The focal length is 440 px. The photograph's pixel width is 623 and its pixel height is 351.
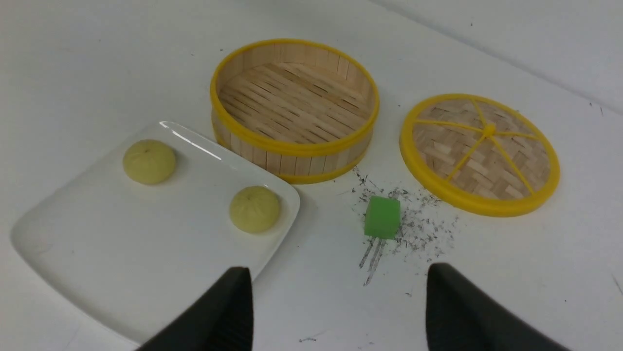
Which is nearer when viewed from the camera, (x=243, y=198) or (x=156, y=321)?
(x=156, y=321)

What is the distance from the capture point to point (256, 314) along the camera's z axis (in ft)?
1.46

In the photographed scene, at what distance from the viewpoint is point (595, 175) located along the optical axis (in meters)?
0.63

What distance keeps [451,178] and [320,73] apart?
25.0cm

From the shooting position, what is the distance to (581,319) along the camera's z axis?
0.48 metres

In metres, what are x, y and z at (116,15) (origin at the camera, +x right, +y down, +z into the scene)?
(-0.344, -0.283, 0.747)

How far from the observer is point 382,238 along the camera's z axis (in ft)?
1.71

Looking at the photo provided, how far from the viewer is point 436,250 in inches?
20.39

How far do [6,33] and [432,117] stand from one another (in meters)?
0.66

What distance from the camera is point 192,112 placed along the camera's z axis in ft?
2.03

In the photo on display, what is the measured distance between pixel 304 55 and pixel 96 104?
30.0 cm

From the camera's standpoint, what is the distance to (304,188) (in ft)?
1.82

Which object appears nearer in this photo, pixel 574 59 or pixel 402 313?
pixel 402 313

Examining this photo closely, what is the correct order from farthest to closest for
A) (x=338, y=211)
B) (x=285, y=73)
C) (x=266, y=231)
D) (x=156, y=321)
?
(x=285, y=73), (x=338, y=211), (x=266, y=231), (x=156, y=321)

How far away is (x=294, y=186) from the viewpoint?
55.6cm

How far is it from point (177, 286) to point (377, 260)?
21.7cm

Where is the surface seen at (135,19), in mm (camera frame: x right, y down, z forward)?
(-312, -274, 745)

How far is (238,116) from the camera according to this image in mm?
583

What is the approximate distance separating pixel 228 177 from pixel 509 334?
48.8cm

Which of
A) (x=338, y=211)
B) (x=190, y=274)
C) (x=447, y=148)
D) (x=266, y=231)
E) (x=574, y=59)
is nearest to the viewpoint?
(x=190, y=274)

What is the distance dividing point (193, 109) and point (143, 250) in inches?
9.09

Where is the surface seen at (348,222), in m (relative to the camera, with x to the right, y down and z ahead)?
(0.033, 0.047, 0.530)

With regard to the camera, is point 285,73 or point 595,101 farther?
point 595,101
